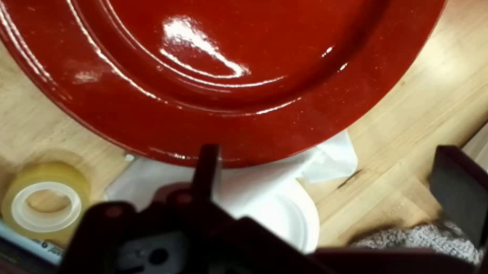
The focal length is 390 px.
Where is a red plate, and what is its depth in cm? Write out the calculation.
Pixel: (235, 6)
Edges: (6, 47), (422, 47)
Size in the image = 422 - 6 = 416 px
Real size ≈ 23.2 cm
Depth = focal length * real size / size in the image = 390 * 23.2 / 416 = 21.8 cm
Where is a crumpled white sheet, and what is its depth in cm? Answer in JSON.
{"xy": [327, 159], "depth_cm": 26.4}
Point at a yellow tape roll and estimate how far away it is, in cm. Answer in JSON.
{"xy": [46, 198], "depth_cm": 22.2}
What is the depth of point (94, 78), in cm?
19.4
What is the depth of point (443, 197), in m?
0.151
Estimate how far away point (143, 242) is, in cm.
10.7
